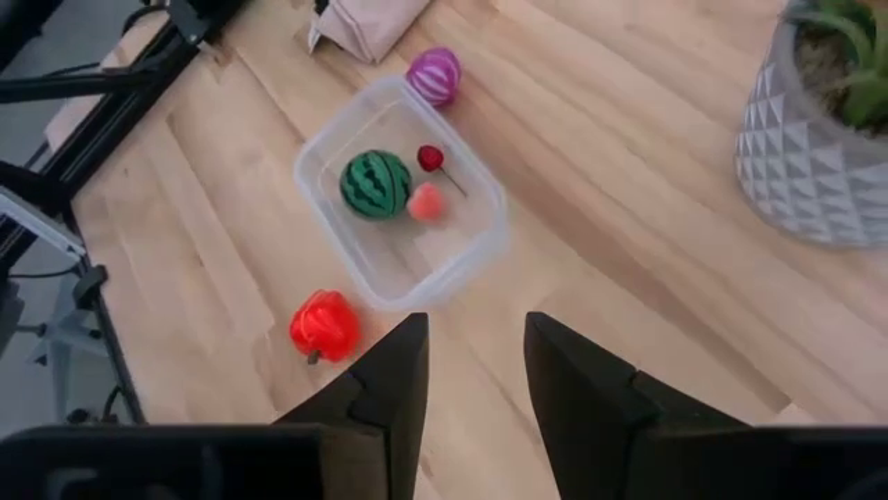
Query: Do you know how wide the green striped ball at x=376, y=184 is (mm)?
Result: 58 millimetres
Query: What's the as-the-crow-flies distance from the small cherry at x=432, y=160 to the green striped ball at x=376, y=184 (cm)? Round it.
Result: 6 centimetres
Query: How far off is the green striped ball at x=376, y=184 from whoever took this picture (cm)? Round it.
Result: 37 centimetres
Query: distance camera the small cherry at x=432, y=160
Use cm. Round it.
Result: 40 centimetres
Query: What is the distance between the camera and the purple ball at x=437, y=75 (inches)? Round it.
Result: 16 inches
